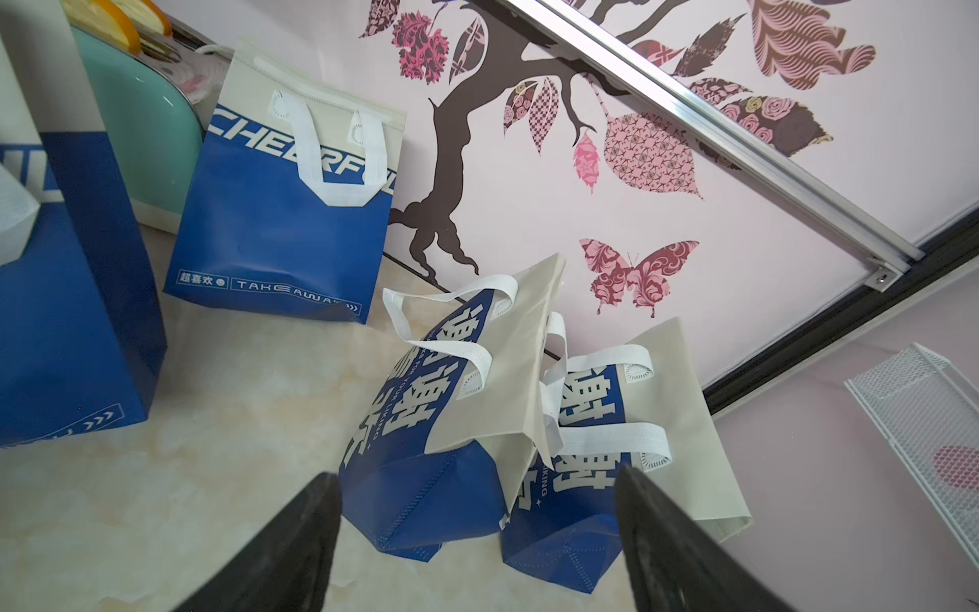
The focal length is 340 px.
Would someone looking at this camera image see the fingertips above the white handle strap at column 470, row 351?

No.

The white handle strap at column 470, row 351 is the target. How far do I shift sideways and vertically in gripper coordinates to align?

The in-plane displacement from the gripper axis to the white handle strap at column 470, row 351 amounts to 7 mm left and 59 mm down.

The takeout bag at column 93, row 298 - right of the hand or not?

no

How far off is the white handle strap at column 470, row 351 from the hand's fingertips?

The fingertips are 156 mm from the white handle strap at column 470, row 351.

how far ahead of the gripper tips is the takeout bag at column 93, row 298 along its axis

About 117 mm.

